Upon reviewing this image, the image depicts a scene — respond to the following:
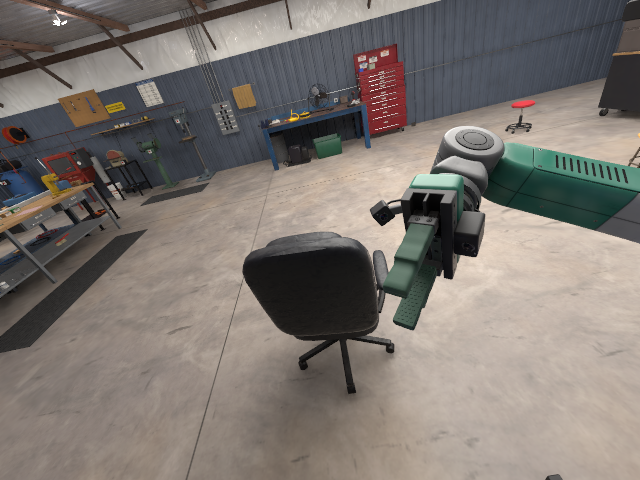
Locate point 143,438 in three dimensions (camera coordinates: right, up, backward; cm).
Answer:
(-108.1, -121.6, -162.2)

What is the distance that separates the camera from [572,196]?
0.294 meters

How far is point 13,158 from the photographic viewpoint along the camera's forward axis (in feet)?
21.853

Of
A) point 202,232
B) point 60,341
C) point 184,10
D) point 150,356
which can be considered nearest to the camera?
point 150,356

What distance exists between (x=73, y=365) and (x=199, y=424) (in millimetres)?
1522

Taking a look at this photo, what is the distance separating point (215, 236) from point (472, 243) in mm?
3915

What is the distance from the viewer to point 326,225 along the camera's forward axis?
3.367 m

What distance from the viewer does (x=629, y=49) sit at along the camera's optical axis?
388.8 centimetres

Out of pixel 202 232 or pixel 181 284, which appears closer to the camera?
pixel 181 284

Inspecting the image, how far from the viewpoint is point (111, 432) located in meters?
1.698

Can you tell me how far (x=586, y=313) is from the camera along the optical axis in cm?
167.6

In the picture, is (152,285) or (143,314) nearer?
(143,314)

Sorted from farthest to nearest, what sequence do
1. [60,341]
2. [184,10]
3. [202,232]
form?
[184,10], [202,232], [60,341]

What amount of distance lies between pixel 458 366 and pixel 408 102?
6702 millimetres

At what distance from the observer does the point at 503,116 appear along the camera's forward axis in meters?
5.711

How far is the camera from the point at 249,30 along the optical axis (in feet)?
18.648

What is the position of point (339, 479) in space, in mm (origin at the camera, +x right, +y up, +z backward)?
(93, -1140, -1260)

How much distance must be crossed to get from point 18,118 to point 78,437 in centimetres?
827.7

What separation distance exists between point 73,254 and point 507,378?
19.531 feet

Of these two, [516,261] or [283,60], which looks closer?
[516,261]

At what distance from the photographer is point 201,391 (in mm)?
1802

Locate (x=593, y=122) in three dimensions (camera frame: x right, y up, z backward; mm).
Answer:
(4461, 1916, -4317)

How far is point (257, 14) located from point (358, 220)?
5.326 metres
